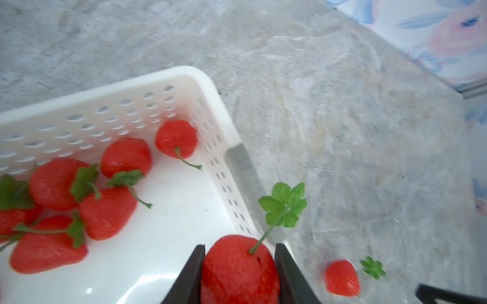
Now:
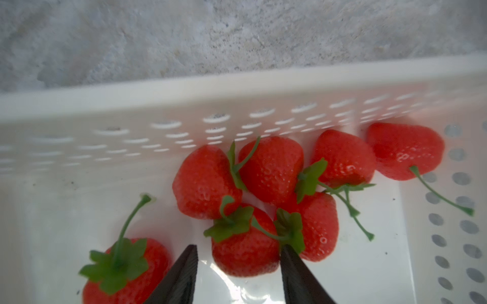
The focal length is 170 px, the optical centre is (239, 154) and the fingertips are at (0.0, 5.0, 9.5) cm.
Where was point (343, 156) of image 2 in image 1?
[109, 157]
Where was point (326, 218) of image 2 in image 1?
[102, 206]
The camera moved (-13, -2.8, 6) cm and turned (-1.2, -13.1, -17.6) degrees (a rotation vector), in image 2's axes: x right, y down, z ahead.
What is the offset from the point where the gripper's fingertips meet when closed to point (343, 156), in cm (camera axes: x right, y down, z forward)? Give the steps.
Same point in image 1: (109, 157)
Lens distortion: small
Without the rotation = (109, 157) rotated by (1.2, 13.1, 17.6) degrees = (166, 124)
Parallax in x = 166 − 343 = -177 px
Pixels from centre = 166 − 239 = -73 px
Depth = (focal length × move right − pixels from centre × move ahead) / parallax = (170 × (-13) − (-73) × 6) / (-177) = (-2210 − (-438)) / (-177) = -1772 / (-177) = 10.0 cm
Right of the camera = (x − centre x) × depth / focal length = (343 − 239) × 10.0 / 170 = 6.1 cm
Down from the camera = (y − centre y) × depth / focal length = (156 − 154) × 10.0 / 170 = 0.1 cm
From the fingertips = (right, down, depth) − fingertips = (6.1, 0.1, 10.0) − (0.0, 5.0, 9.5) = (6.1, -4.9, 0.5) cm
Between the fingers? no
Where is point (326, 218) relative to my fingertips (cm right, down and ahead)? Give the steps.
Same point in image 1: (102, 206)
Lens distortion: small
Without the rotation = (102, 206) rotated by (1.2, 13.1, 17.6) degrees = (150, 163)
Parallax in x = 150 − 326 = -176 px
Pixels from centre = 150 − 239 = -89 px
Depth = (focal length × move right − pixels from centre × move ahead) / parallax = (170 × (-13) − (-89) × 6) / (-176) = (-2210 − (-534)) / (-176) = -1676 / (-176) = 9.5 cm
Right of the camera ≈ 4.9 cm
Down from the camera ≈ 3.4 cm
From the fingertips = (right, down, depth) − fingertips = (4.9, 3.4, 9.5) − (0.0, 5.0, 9.5) = (4.9, -1.6, 0.0) cm
Between the fingers? maybe
